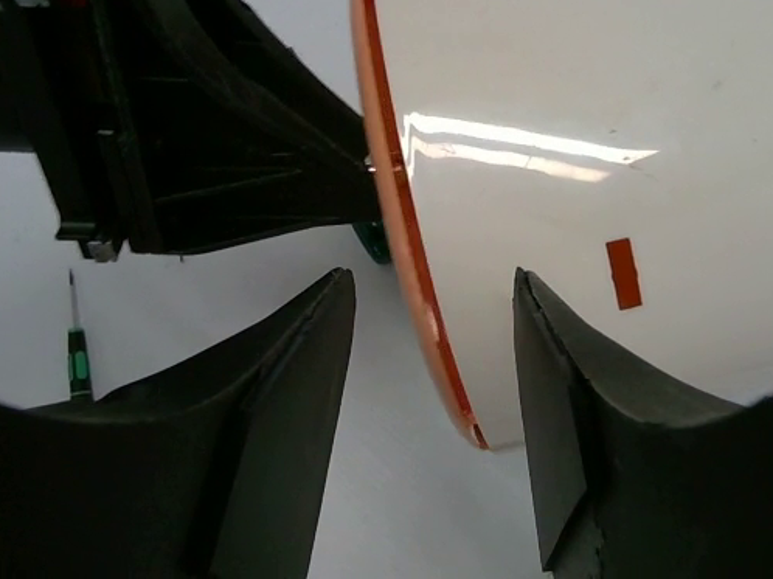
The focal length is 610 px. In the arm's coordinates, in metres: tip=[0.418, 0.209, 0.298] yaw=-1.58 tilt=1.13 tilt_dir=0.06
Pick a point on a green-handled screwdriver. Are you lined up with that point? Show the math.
Green-handled screwdriver: pixel (79, 377)
Spot straight below the gripper: (455, 298)
Error right in the image ≈ -0.329 m
Error up in the image ≈ -0.032 m
Image right, in the arm's axes = (cos(yaw), sin(yaw)) = (cos(-1.58), sin(-1.58)) = (-0.009, -1.000)
Image up, in the arm's axes = (-sin(yaw), cos(yaw)) = (1.000, -0.009)
Move = error right * image right + error up * image up = -0.329 * (-0.009, -1.000) + (-0.032) * (1.000, -0.009) = (-0.029, 0.329) m
Goal = tip + move = (0.418, 0.209) + (-0.029, 0.329) = (0.389, 0.538) m
Distance to move = sqrt((-0.029)^2 + 0.329^2) = 0.330 m
Lined up (within 0.02 m)? 0.330 >= 0.02, so no
